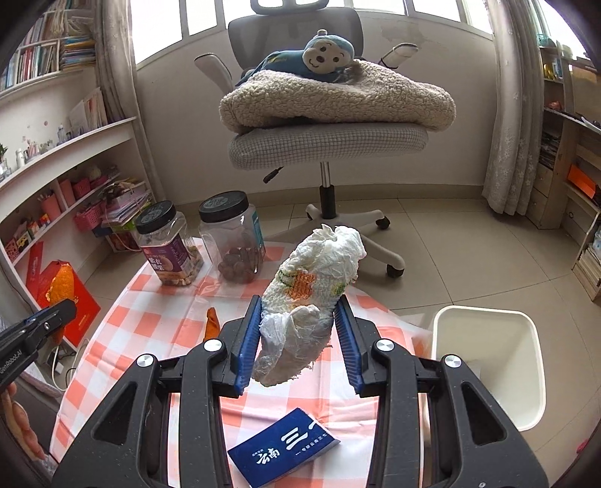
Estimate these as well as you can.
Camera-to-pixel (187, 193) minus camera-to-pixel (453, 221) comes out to 32.1 cm.
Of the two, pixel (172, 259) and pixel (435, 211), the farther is pixel (435, 211).
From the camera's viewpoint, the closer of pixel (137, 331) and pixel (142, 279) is pixel (137, 331).
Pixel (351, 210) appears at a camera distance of 117.1 cm.
